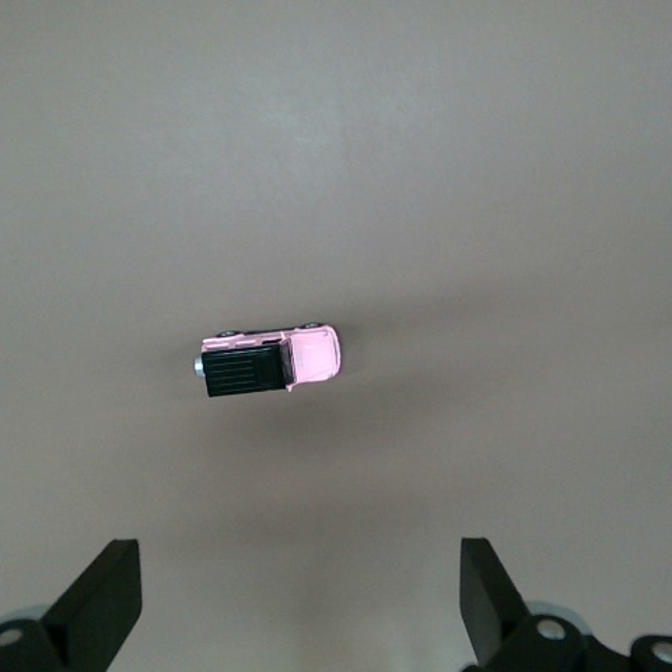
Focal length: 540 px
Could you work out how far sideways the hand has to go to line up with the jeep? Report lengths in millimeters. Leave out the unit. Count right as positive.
-49
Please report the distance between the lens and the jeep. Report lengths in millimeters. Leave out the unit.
480
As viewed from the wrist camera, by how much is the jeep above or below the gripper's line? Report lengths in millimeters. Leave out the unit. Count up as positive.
17
